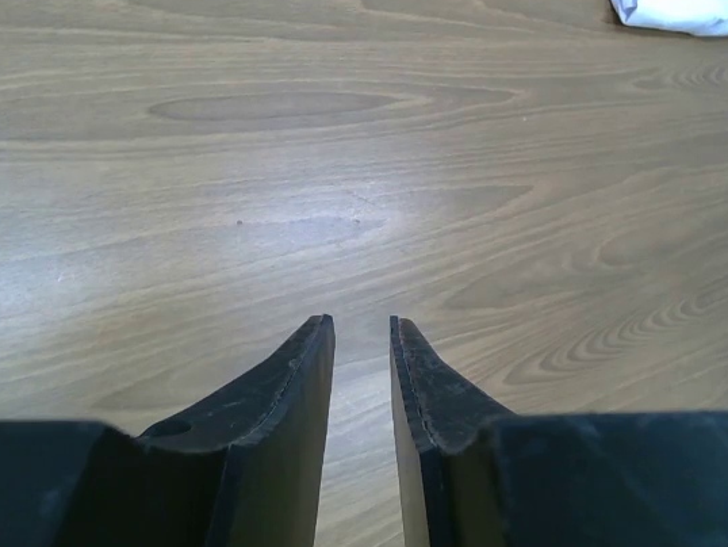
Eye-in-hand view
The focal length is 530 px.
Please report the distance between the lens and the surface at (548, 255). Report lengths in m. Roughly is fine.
It's about 0.41 meters away.
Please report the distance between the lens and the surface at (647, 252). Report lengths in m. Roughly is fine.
It's about 0.46 meters away.
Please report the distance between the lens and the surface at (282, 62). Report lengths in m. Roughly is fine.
It's about 0.32 meters away.
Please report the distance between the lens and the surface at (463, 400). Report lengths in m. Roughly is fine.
It's about 0.09 meters away.
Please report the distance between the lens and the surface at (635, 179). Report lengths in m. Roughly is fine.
It's about 0.46 meters away.
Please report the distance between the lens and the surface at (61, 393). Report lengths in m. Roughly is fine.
It's about 0.26 meters away.
